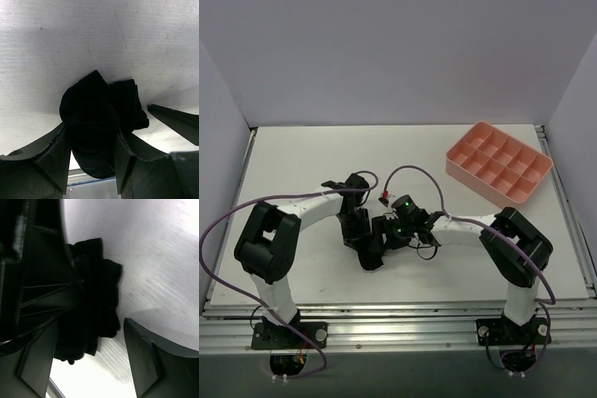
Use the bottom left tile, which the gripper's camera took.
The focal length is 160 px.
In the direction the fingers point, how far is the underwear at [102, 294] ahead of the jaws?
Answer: ~0.7 inches
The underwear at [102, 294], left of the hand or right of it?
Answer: right
